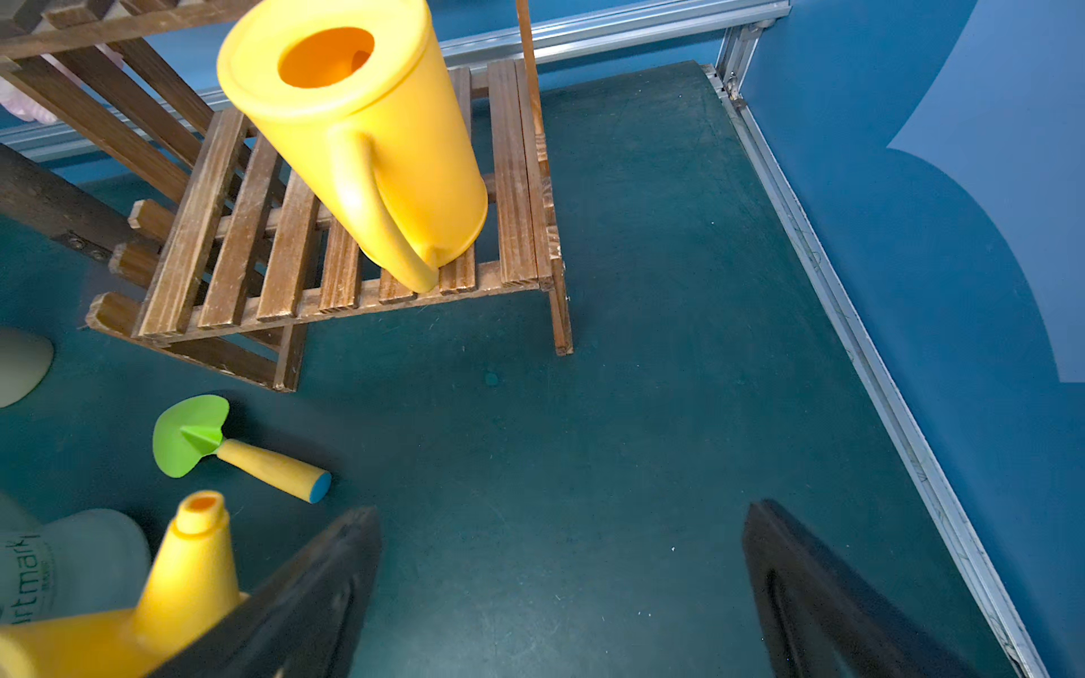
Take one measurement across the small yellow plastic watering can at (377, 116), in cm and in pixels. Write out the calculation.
Real size ≈ 8.3 cm
Edge pixels: (305, 181), (442, 60)
Size in the image = √((442 - 305)² + (181 - 60)²) = 183 px
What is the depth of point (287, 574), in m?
0.073
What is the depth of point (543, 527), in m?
0.323
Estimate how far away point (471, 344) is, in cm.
39.8
